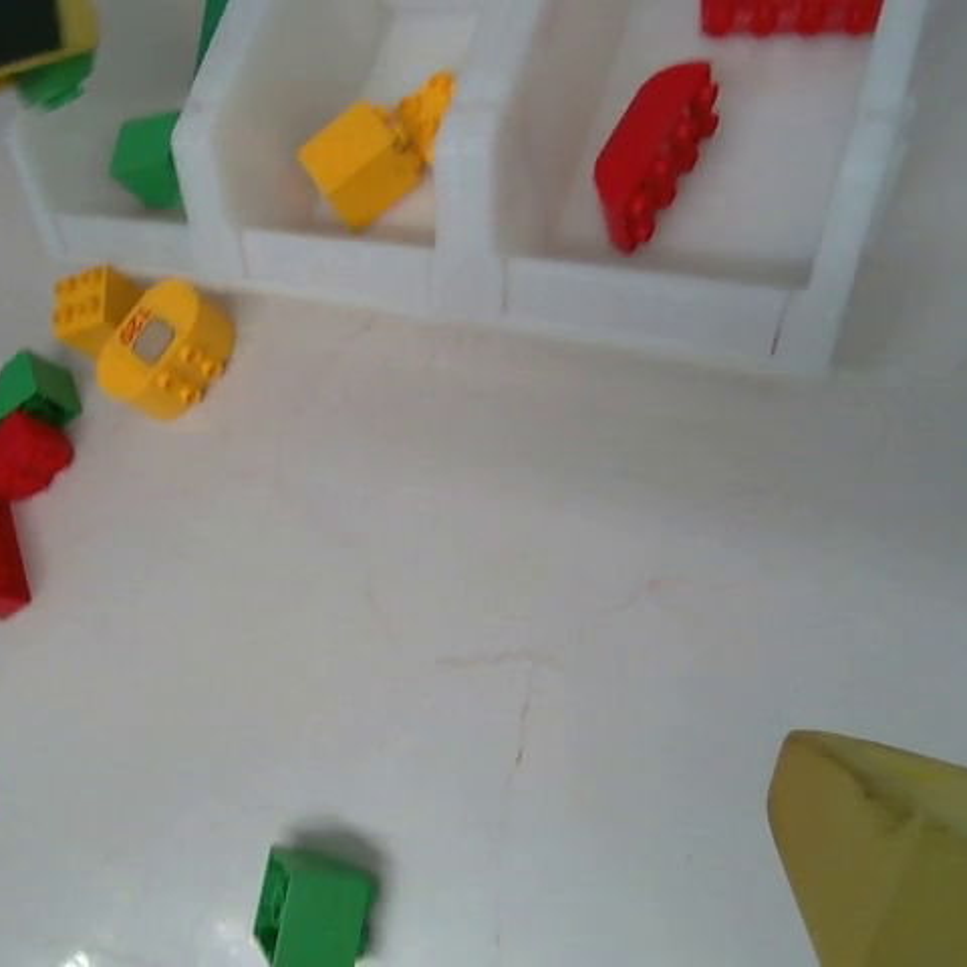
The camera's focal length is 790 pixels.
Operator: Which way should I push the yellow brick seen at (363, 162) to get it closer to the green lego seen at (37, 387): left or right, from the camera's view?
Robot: left
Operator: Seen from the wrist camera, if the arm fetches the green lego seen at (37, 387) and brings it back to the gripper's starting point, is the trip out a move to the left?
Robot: yes
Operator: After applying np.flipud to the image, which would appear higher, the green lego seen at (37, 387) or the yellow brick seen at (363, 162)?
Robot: the green lego
